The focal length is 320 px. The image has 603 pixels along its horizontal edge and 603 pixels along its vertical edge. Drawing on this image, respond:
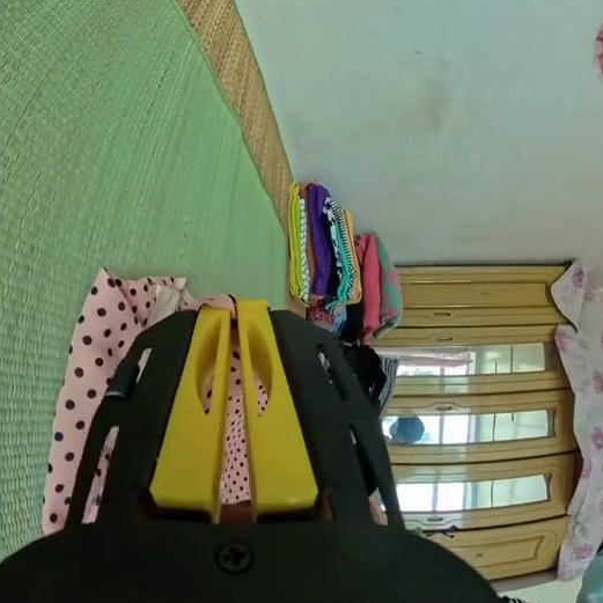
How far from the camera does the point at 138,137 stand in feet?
1.020

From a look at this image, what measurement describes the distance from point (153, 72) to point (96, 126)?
151mm

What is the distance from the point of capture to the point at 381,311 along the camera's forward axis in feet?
5.151

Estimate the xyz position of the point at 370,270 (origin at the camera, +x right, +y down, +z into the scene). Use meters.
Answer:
(0.337, -0.151, 1.575)

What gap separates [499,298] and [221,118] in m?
2.004

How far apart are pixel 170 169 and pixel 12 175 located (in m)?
0.236

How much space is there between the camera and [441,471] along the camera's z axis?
70.62 inches

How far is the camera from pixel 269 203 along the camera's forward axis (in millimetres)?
894

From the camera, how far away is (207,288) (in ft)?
1.599

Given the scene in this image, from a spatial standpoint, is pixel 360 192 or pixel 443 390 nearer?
pixel 360 192

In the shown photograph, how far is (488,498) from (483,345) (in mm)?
963

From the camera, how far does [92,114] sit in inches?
9.35

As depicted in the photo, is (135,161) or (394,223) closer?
(135,161)

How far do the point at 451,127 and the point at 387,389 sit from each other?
3.455 feet

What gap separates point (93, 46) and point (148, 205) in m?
0.191

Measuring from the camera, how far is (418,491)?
1.800 m

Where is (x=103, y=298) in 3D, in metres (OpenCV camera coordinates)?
(-0.174, -0.004, 0.253)

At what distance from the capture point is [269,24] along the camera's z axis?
665mm

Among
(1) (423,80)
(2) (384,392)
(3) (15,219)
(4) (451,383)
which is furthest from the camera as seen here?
(4) (451,383)

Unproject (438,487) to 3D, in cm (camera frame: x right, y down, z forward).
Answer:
(90.2, 113.1, 177.8)

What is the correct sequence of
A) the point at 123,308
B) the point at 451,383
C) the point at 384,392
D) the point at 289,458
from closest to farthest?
the point at 289,458, the point at 123,308, the point at 384,392, the point at 451,383

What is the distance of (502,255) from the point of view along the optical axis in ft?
6.217

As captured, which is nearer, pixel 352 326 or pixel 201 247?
pixel 201 247
